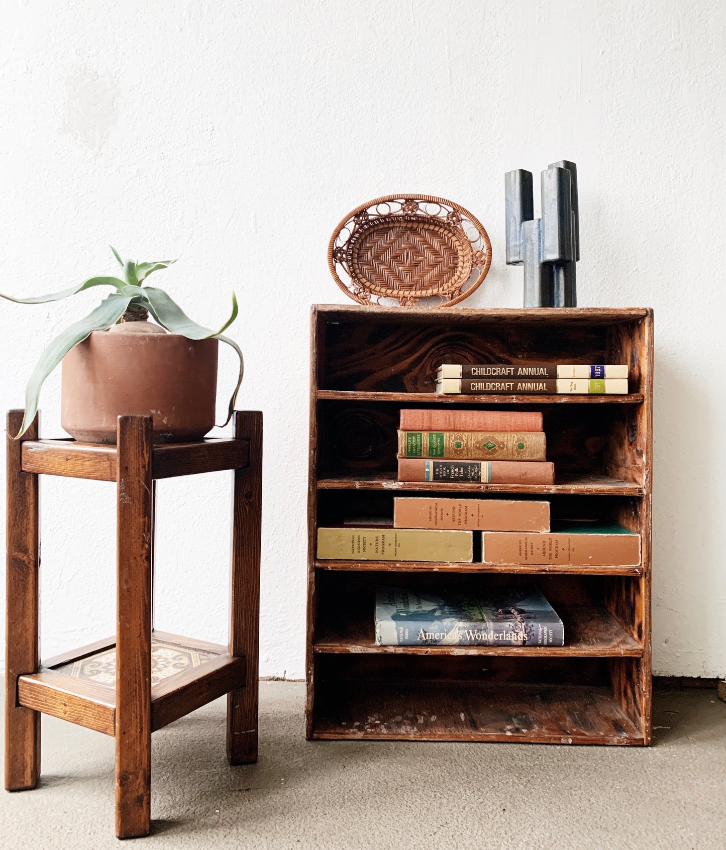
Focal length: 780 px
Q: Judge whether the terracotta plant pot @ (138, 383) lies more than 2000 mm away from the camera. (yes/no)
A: no
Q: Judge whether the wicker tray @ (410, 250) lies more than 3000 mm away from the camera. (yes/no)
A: no
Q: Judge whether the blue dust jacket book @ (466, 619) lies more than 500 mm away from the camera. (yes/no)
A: yes
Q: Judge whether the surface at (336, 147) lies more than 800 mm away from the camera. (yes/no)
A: yes
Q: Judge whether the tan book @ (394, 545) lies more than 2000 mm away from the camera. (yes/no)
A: no
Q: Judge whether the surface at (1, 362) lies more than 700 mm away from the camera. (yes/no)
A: yes
